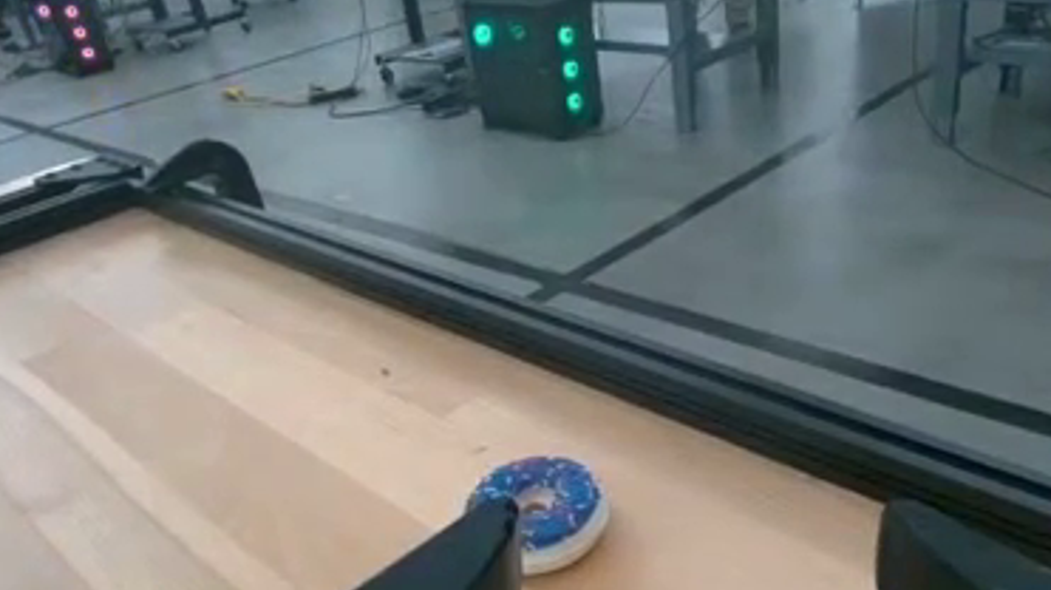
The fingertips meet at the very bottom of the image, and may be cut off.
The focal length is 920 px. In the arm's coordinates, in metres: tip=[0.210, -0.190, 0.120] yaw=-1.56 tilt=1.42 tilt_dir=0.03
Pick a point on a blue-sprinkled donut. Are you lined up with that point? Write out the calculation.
Blue-sprinkled donut: pixel (542, 506)
Spot straight below the gripper: below the picture
Offset right in the picture: about -0.046 m
Offset up in the picture: about 0.167 m
Picture right, in the arm's axes = (cos(yaw), sin(yaw)) = (cos(-1.56), sin(-1.56)) = (0.011, -1.000)
Picture up, in the arm's axes = (-sin(yaw), cos(yaw)) = (1.000, 0.011)
Move = offset right * picture right + offset up * picture up = -0.046 * (0.011, -1.000) + 0.167 * (1.000, 0.011) = (0.166, 0.048) m
Target = tip + move = (0.210, -0.190) + (0.166, 0.048) = (0.376, -0.142) m
Length of the move = sqrt(0.166^2 + 0.048^2) = 0.173 m
Lined up (within 0.02 m)? 0.173 >= 0.02, so no
